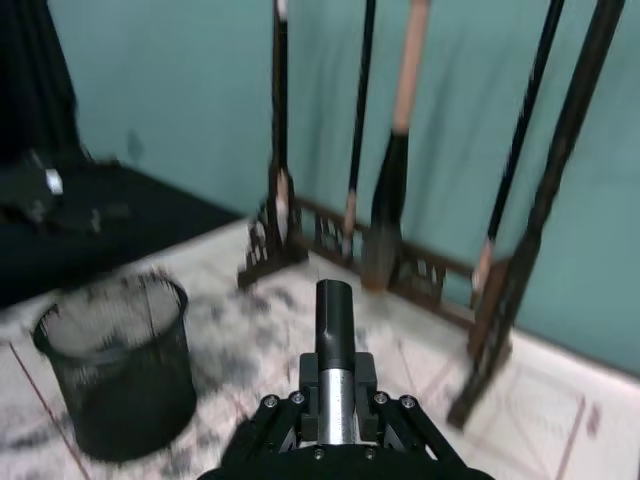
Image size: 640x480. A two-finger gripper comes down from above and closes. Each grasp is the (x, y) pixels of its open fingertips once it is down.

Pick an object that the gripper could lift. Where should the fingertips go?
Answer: [[37, 374], [193, 351]]

